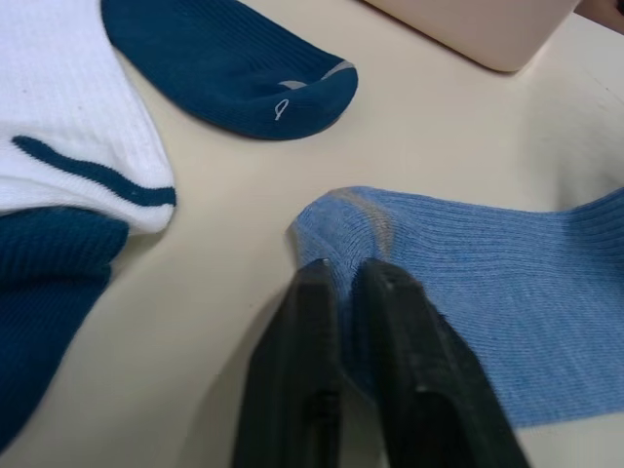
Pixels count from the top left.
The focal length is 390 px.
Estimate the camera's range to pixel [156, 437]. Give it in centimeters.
7.8 cm

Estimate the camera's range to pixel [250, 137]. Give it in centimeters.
14.5 cm

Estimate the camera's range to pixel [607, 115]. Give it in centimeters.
26.8 cm

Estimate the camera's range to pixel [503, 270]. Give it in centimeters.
12.5 cm

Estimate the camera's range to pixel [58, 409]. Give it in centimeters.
7.6 cm

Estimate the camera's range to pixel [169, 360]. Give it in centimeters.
8.8 cm

